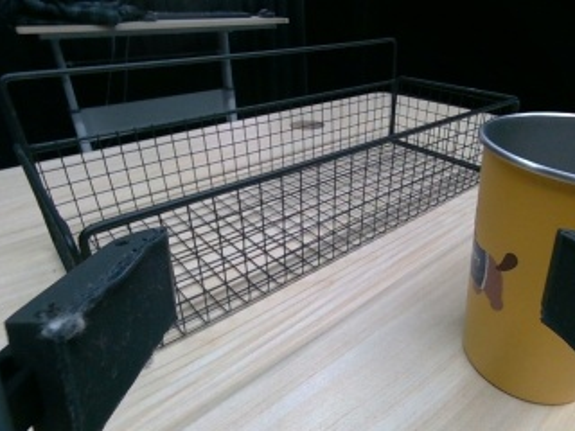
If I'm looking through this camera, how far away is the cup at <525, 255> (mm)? about 134 mm
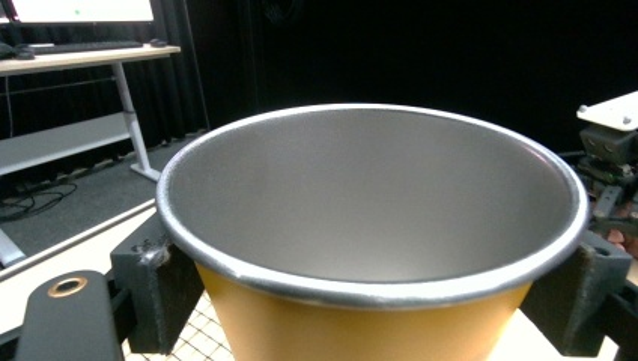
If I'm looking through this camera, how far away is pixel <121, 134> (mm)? about 1868 mm
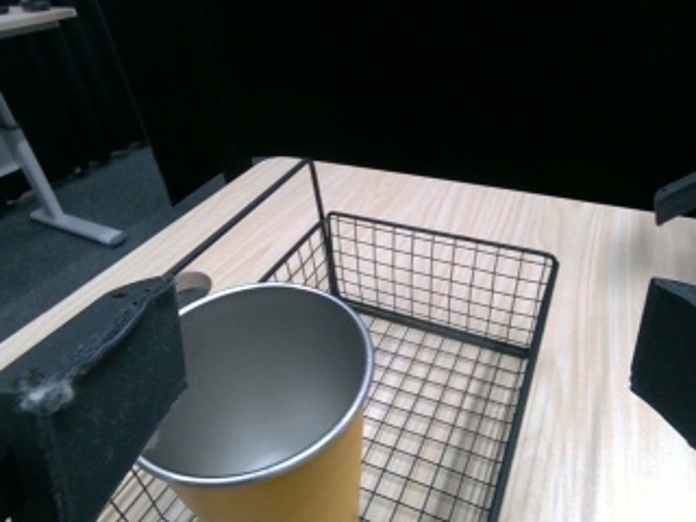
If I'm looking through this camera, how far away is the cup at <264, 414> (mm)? about 224 mm
